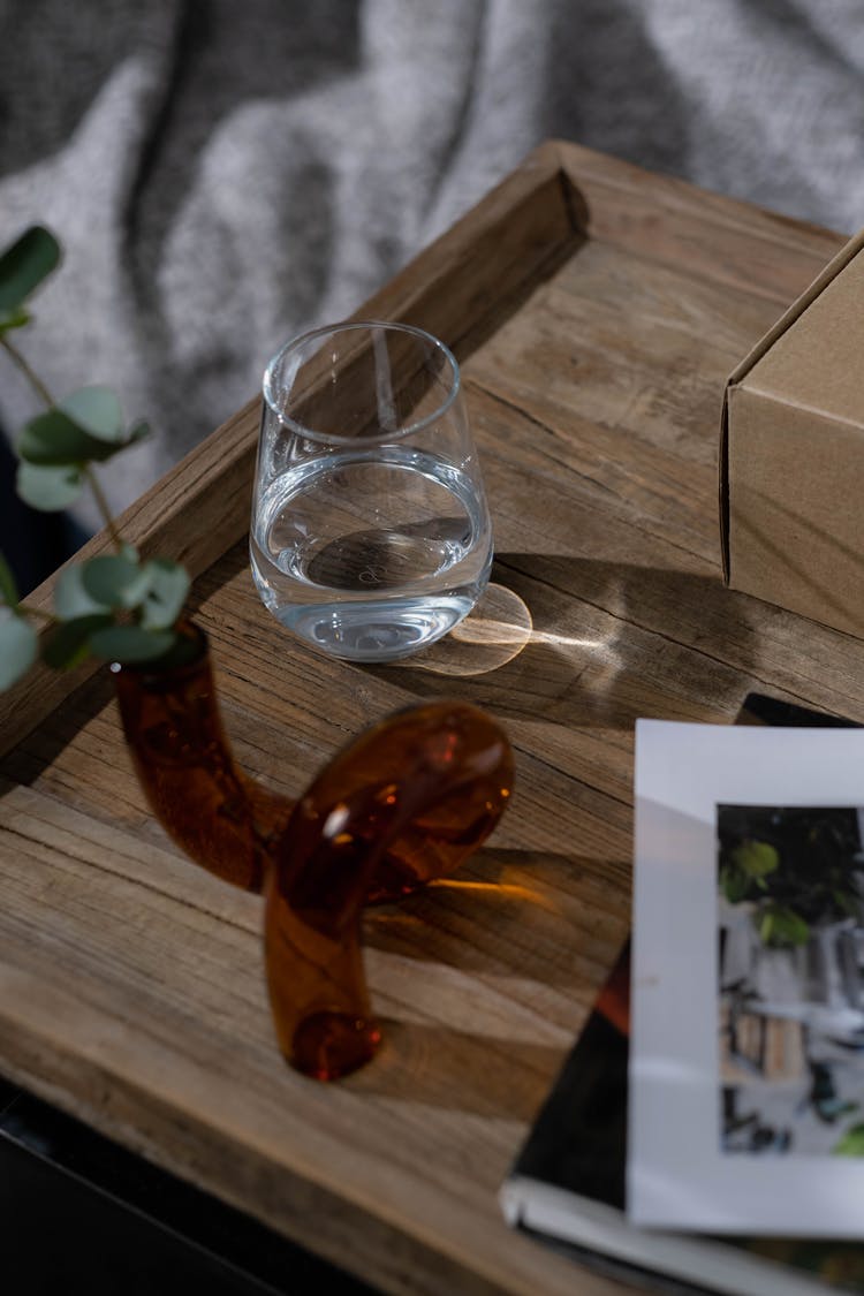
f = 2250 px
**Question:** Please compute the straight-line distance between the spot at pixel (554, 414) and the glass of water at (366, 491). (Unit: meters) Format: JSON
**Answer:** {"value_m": 0.125}

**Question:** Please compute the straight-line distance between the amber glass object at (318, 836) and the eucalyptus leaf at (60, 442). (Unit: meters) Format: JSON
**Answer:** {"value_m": 0.132}

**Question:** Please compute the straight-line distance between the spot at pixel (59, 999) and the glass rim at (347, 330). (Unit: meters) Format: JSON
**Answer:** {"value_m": 0.256}

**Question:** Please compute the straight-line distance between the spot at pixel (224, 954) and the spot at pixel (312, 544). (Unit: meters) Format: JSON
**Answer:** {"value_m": 0.160}

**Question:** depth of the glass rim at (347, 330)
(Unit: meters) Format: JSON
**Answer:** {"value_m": 0.788}

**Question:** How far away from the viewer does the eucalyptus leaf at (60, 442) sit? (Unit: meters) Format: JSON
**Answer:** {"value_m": 0.621}

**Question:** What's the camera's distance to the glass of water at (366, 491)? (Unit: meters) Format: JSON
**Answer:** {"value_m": 0.790}

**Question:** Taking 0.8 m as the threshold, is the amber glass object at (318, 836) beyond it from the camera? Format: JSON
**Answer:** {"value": false}

